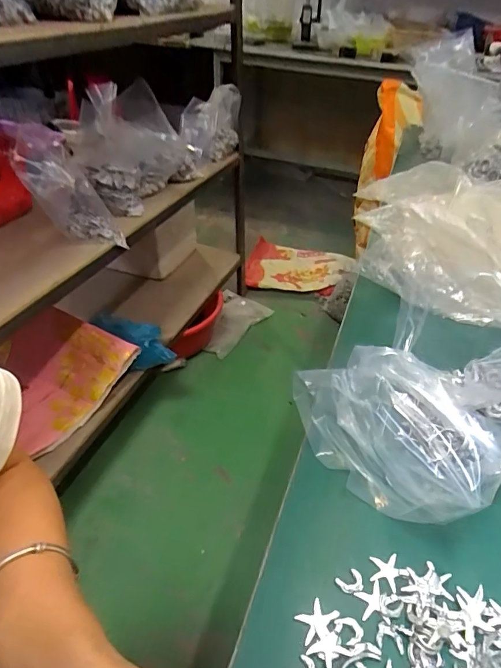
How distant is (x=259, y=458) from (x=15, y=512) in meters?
0.95

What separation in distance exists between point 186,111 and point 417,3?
0.80 m

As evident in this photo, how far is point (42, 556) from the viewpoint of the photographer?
0.27 m

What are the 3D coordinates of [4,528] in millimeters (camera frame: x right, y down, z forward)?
(-171, 136, 298)

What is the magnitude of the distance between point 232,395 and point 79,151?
0.92m

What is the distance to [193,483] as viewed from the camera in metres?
1.15

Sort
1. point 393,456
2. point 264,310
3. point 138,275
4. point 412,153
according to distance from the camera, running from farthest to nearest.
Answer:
point 264,310 > point 138,275 > point 412,153 > point 393,456

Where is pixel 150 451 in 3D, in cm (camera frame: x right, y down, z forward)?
(-28.7, 34.5, 123.6)

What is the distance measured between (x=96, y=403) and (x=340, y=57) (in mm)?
1613

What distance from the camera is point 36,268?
0.92m

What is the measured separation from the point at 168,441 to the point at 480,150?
3.465 feet

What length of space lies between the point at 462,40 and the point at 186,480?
1.17 m

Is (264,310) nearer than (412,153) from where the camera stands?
No

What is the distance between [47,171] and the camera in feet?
2.90

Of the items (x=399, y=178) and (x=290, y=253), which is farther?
(x=290, y=253)

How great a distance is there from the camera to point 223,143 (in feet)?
4.49

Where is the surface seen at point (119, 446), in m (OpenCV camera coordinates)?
(-0.386, 0.337, 1.275)

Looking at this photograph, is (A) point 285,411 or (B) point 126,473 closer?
(B) point 126,473

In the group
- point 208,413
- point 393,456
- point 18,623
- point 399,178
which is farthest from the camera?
point 208,413

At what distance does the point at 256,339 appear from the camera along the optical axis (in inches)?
63.63

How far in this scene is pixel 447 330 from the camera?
1.833ft

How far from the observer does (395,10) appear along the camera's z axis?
5.312 ft

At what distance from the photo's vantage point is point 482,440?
0.28 m
